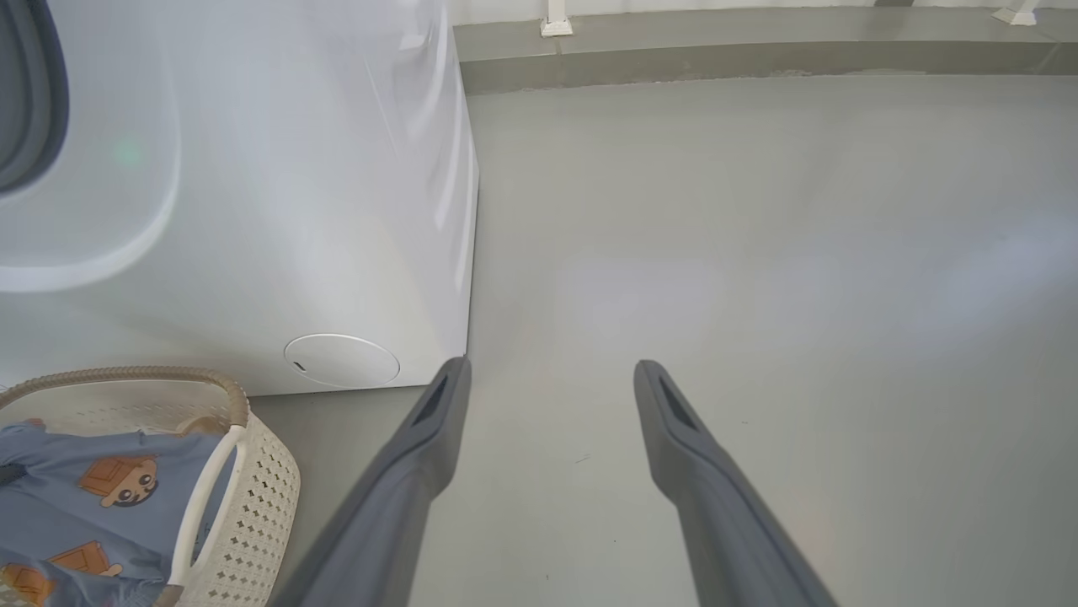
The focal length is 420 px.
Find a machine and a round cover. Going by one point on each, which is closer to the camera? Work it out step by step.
Machine: at (295, 210), depth: about 25.8 cm
Round cover: at (341, 360), depth: about 40.4 cm
Comparison: 25.8 < 40.4
Closer to the camera: machine
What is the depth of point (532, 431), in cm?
43.6
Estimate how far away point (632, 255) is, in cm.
58.9
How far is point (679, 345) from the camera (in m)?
0.489
